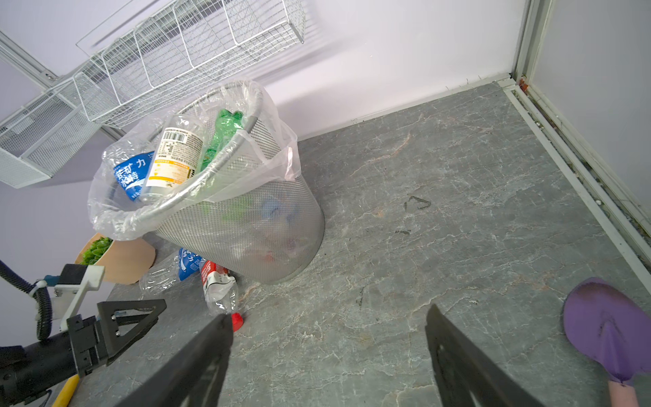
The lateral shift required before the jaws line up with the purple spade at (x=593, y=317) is 0.307m to the right.
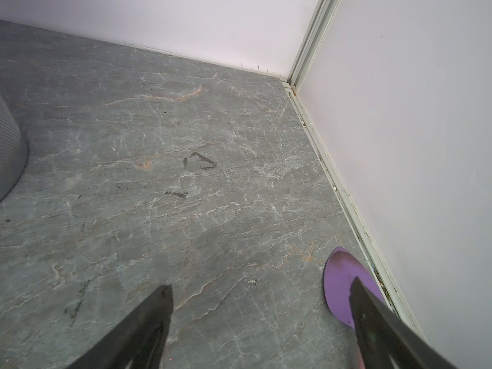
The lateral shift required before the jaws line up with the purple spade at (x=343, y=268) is 0.112m to the right.
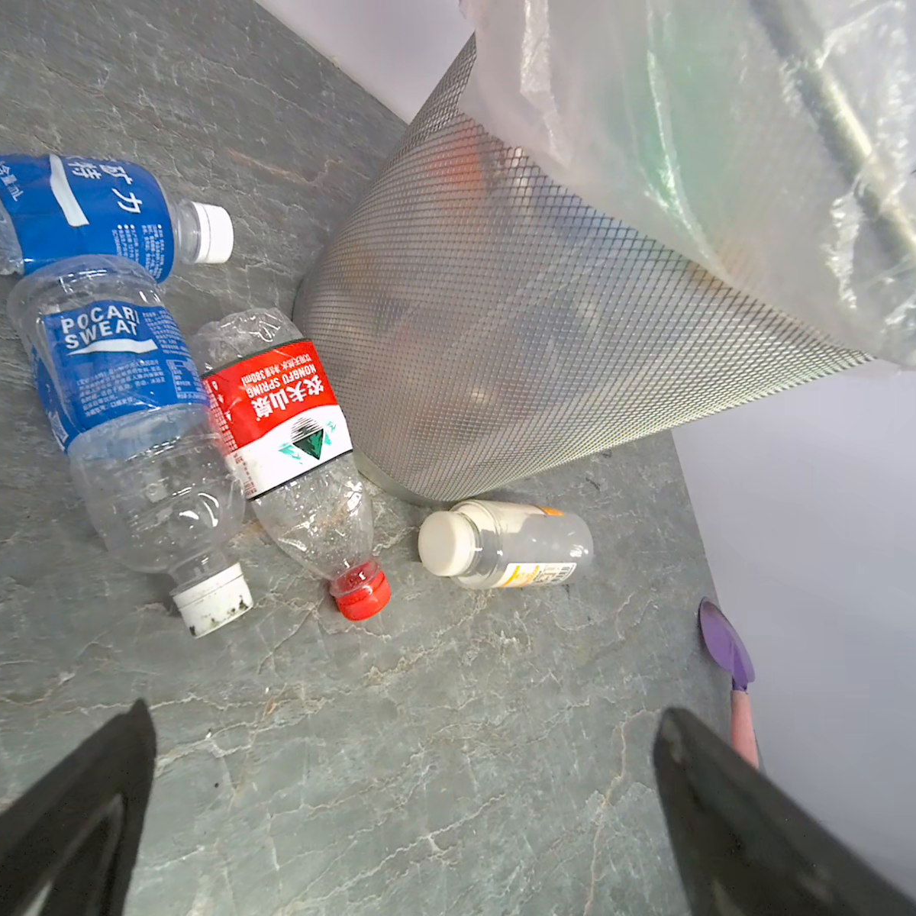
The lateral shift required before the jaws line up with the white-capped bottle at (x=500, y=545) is 0.077m to the right.
